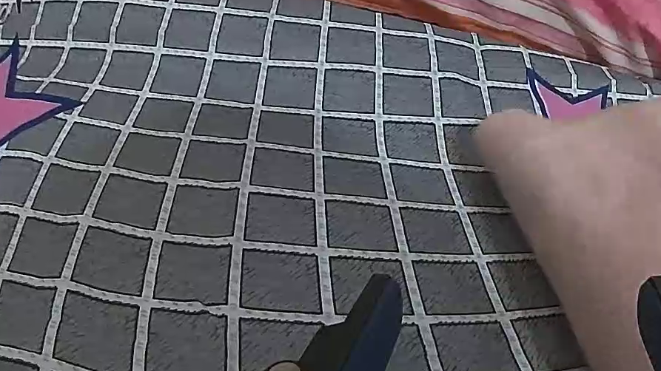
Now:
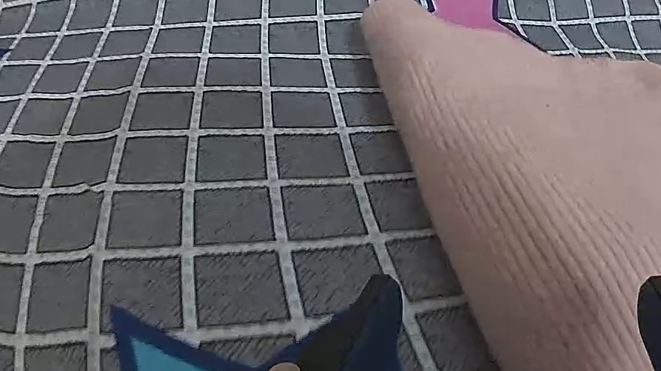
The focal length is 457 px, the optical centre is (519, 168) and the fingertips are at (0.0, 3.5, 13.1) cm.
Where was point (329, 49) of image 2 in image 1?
[450, 158]
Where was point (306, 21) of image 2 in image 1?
[422, 122]
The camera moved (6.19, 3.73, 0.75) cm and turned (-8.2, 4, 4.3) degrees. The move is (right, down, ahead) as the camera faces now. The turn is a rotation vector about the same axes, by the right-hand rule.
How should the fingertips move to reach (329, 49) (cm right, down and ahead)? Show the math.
Same point in image 1: (450, 158)
Lens distortion: too large to triangulate
Depth ≈ 28.9 cm
Right of the camera ≈ -13.1 cm
Down from the camera ≈ -8.3 cm
From the fingertips = (right, down, depth) - fingertips = (-13.1, -8.3, 28.9) - (0.0, 3.5, 13.1) = (-13.1, -11.8, 15.8) cm
Between the fingers? no
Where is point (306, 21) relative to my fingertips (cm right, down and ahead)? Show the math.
Same point in image 1: (422, 122)
Lens distortion: too large to triangulate
Depth ≈ 29.1 cm
Right of the camera ≈ -15.4 cm
Down from the camera ≈ -10.6 cm
From the fingertips = (right, down, depth) - fingertips = (-15.4, -10.6, 29.1) - (0.0, 3.5, 13.1) = (-15.4, -14.1, 16.0) cm
Between the fingers? no
